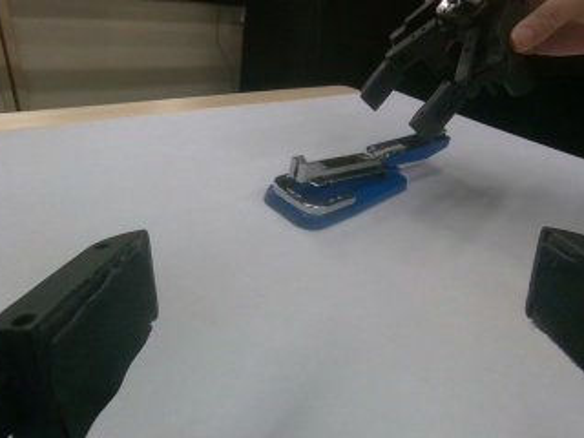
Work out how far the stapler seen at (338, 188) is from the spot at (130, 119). Around 22.7 centimetres.
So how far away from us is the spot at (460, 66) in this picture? Around 28.0 centimetres.
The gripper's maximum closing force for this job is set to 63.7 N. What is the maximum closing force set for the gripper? The maximum closing force is set to 63.7 N.
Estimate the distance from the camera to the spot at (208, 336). Around 18.7 centimetres.
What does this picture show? A blue and silver stapler lies opened out on a white surface, with dark gripper parts around it and part of a hand at the upper right.
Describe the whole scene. A blue stapler with shiny metal parts lies opened out on a white tabletop with a light wood-coloured edge. A dark gripper reaches in above it from the upper right, where part of a person's hand is also visible, and two dark gripper fingers stick in from the left and right edges. The background is mostly black, with a pale panel at the upper left.
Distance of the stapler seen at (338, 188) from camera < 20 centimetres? Nope.
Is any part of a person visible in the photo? Yes, part of a person's hand can be seen.
